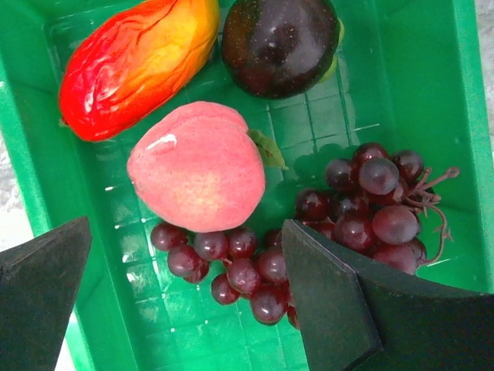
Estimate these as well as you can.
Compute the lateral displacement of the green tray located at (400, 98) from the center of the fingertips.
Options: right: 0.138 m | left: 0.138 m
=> right: 0.138 m
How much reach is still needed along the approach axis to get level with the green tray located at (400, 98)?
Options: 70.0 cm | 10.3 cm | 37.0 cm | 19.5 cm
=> 10.3 cm
